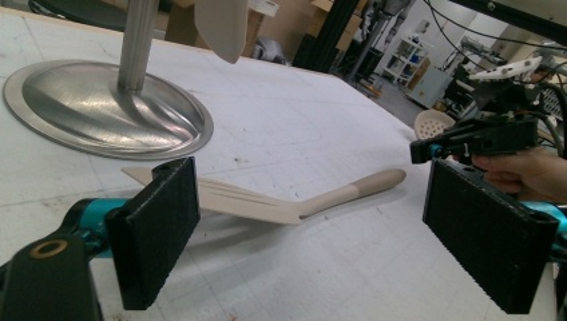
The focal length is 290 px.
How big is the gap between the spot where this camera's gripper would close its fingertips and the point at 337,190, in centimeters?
15.9

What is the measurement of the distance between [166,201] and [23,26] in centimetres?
33.2

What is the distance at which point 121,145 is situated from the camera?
0.20m

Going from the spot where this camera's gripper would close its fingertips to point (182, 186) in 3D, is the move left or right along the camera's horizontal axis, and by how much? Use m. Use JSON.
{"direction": "left", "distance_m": 0.039}

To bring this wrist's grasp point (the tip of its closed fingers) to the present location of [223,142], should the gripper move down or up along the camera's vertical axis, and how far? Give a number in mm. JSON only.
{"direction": "up", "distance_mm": 24}

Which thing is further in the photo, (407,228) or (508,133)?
(508,133)

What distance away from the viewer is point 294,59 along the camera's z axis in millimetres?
3158

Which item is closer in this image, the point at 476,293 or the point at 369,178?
the point at 476,293

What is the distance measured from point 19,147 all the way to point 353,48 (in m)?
3.76

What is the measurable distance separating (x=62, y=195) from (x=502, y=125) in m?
0.39

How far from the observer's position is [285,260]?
18.5 centimetres

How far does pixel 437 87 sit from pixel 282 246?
211.42 inches

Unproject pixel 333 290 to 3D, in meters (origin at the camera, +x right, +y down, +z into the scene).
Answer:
(0.031, 0.082, 0.182)

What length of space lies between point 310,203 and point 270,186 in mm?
36

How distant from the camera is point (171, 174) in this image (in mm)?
79

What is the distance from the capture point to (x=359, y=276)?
20.2cm

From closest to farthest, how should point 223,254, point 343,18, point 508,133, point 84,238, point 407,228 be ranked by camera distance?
point 84,238 < point 223,254 < point 407,228 < point 508,133 < point 343,18

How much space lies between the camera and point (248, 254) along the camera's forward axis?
176mm

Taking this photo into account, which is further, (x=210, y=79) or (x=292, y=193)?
(x=210, y=79)

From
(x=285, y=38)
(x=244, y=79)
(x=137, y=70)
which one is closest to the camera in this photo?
(x=137, y=70)

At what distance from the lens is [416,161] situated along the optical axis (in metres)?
0.33

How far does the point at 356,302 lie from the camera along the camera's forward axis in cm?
18.2

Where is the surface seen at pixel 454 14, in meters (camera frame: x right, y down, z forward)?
(2.900, -2.489, 4.904)

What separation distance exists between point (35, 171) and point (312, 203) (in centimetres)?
18.0

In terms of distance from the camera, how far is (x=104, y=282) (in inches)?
4.97

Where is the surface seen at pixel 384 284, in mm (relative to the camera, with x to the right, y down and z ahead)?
(72, 89, 206)

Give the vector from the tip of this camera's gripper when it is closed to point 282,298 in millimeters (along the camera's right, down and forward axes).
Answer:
(-10, 71, 49)
